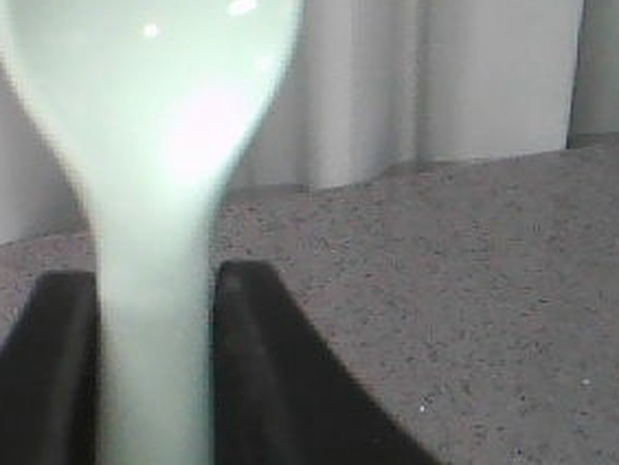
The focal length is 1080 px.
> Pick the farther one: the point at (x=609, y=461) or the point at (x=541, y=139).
the point at (x=541, y=139)
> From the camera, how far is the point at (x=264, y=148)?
about 0.806m
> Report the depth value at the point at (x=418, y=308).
about 0.708m
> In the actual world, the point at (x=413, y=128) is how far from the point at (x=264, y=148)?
about 0.113m
